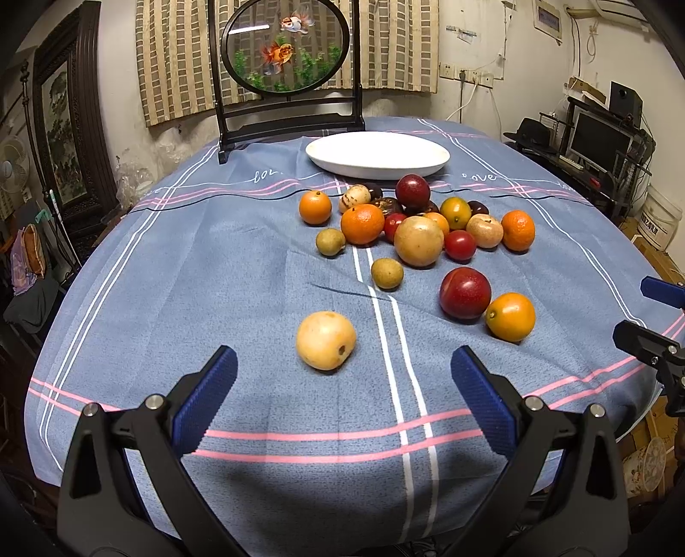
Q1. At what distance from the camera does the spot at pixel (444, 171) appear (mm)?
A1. 427 millimetres.

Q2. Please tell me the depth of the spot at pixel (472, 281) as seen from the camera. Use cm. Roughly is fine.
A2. 18 centimetres.

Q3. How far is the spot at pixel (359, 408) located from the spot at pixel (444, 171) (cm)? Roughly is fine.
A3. 43 centimetres.

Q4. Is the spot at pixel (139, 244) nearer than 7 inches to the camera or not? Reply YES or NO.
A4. NO.

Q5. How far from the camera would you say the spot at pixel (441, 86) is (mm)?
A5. 1046 millimetres.

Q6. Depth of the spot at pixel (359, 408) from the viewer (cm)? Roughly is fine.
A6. 14 centimetres.

